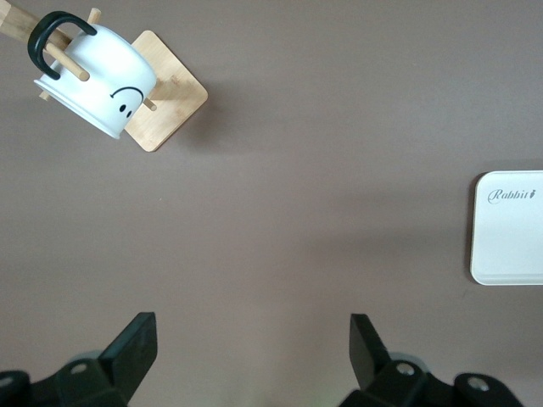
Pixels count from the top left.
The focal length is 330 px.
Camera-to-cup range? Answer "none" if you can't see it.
13.0 inches
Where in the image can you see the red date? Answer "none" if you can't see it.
none
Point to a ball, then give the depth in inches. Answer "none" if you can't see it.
none
